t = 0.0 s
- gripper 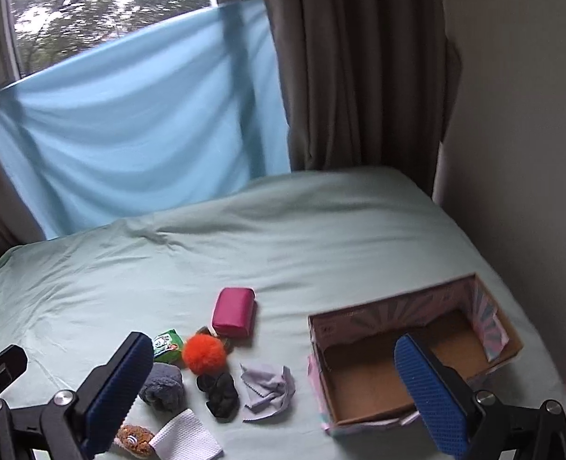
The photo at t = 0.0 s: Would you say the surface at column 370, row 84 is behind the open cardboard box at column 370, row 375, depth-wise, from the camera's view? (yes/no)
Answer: yes
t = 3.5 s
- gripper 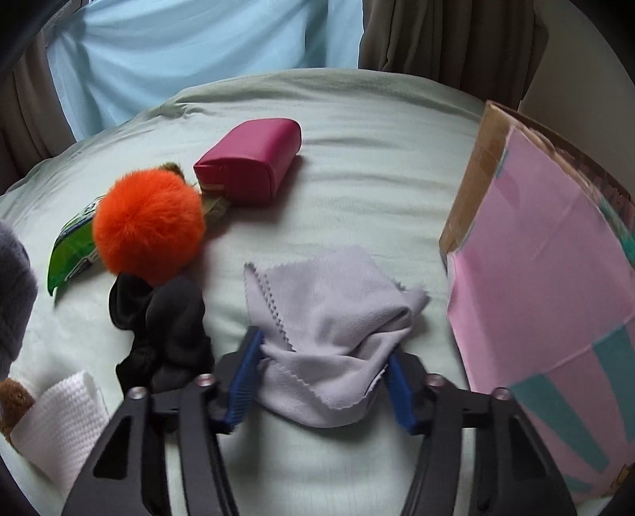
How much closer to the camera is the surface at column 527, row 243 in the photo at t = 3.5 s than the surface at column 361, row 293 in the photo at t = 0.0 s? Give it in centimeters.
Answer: 48.8 centimeters
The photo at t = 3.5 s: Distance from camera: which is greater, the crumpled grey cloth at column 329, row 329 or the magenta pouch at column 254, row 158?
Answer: the magenta pouch
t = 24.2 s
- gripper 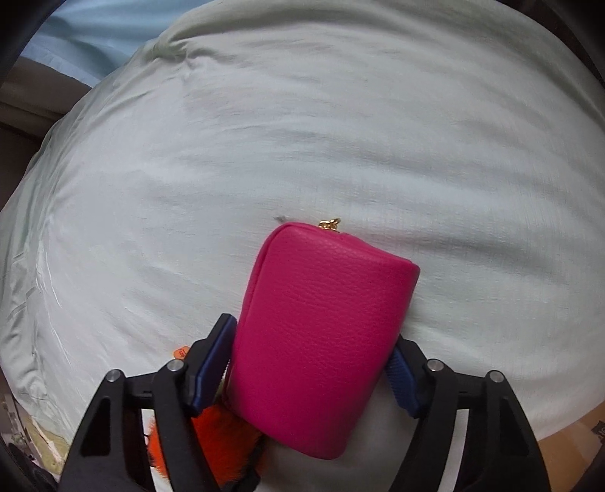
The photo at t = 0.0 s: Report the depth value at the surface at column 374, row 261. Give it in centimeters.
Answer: 61.4 centimeters
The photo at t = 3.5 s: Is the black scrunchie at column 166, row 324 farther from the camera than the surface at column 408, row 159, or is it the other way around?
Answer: the surface at column 408, row 159
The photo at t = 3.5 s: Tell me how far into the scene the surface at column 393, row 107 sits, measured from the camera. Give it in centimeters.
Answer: 33.3 centimeters
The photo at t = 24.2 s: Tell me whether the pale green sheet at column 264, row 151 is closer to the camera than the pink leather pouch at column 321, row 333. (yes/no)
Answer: no
